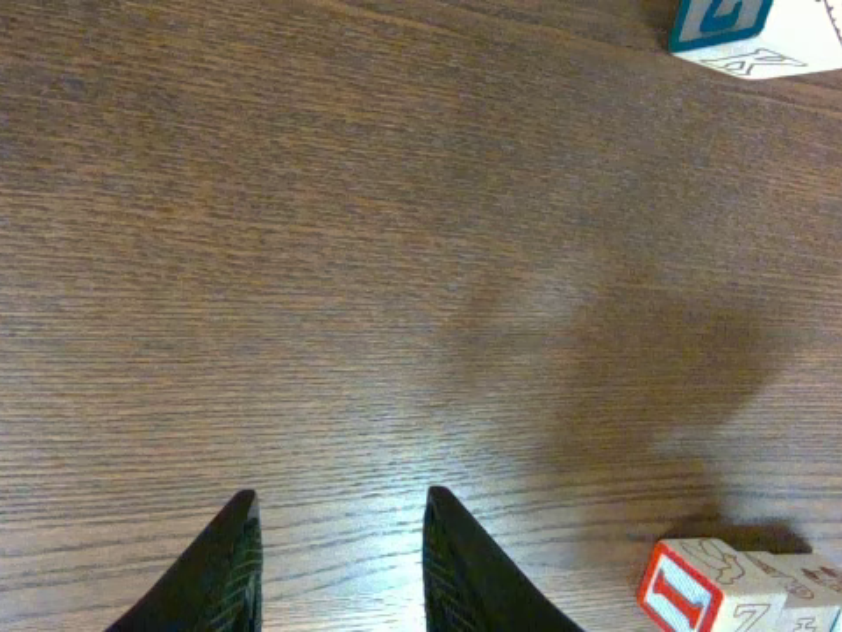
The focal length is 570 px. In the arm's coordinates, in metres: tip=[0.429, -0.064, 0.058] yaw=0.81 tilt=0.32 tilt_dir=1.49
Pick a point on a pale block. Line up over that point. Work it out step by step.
Pale block: at (827, 587)
Going straight down, the gripper lands at: (281, 378)
Offset right in the picture ≈ 0.209 m
Offset up in the picture ≈ -0.098 m
Picture right, in the arm's axes = (cos(yaw), sin(yaw)) = (cos(0.81), sin(0.81)) = (0.689, 0.724)
Picture up, in the arm's axes = (-sin(yaw), cos(yaw)) = (-0.724, 0.689)
Move = offset right * picture right + offset up * picture up = 0.209 * (0.689, 0.724) + (-0.098) * (-0.724, 0.689) = (0.215, 0.084) m
Goal = tip + move = (0.429, -0.064) + (0.215, 0.084) = (0.644, 0.020) m
Length of the move = sqrt(0.215^2 + 0.084^2) = 0.231 m
Lined up before the move (within 0.02 m)? 0.231 >= 0.02, so no
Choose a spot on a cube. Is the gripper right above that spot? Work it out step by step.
Cube: at (749, 37)
Going straight down, the gripper lands at: (281, 378)
Offset right in the picture ≈ 0.113 m
Offset up in the picture ≈ 0.089 m
Picture right, in the arm's axes = (cos(yaw), sin(yaw)) = (cos(0.81), sin(0.81)) = (0.689, 0.724)
Picture up, in the arm's axes = (-sin(yaw), cos(yaw)) = (-0.724, 0.689)
Move = offset right * picture right + offset up * picture up = 0.113 * (0.689, 0.724) + 0.089 * (-0.724, 0.689) = (0.013, 0.143) m
Goal = tip + move = (0.429, -0.064) + (0.013, 0.143) = (0.442, 0.079) m
Length of the move = sqrt(0.013^2 + 0.143^2) = 0.144 m
Lined up (within 0.02 m)? 0.144 >= 0.02, so no
